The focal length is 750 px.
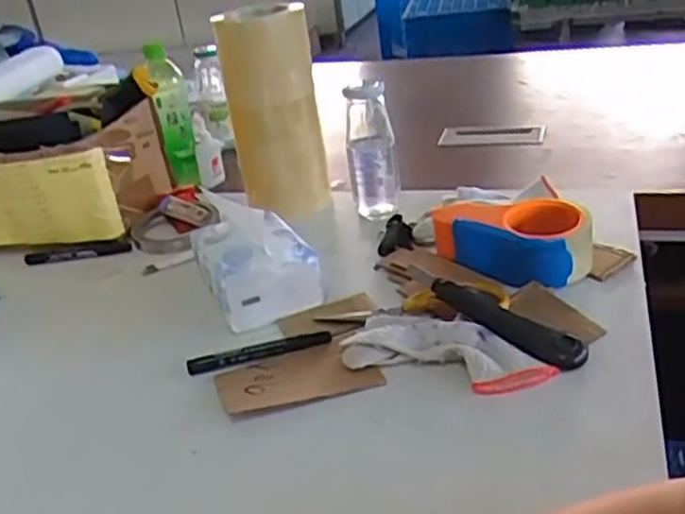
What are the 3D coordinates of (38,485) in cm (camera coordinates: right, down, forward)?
(-25.6, 19.2, 63.7)

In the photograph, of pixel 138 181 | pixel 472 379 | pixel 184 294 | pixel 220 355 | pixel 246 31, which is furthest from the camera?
pixel 138 181

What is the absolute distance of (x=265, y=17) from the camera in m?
0.891

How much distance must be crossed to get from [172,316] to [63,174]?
253mm

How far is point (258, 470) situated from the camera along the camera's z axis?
1.863 feet

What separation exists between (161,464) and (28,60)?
0.978 metres

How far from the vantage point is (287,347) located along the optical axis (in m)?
0.688

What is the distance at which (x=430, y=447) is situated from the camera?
22.31 inches

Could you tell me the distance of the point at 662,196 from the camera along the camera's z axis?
898mm

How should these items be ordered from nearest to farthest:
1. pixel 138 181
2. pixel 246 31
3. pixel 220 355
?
1. pixel 220 355
2. pixel 246 31
3. pixel 138 181

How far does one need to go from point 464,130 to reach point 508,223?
17.08 inches

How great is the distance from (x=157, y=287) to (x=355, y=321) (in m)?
0.250

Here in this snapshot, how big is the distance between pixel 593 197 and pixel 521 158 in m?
0.143

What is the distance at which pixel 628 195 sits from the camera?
0.936 m

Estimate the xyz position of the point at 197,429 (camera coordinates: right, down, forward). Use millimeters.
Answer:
(-116, 139, 607)

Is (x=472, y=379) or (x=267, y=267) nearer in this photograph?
(x=472, y=379)

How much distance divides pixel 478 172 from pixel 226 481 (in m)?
0.628

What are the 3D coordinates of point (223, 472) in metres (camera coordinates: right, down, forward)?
(-0.091, 0.165, 0.576)

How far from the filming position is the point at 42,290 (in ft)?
2.866

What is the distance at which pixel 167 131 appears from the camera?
41.64 inches

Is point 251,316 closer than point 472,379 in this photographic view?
No

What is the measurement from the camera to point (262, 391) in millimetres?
638

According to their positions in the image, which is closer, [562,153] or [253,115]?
[253,115]
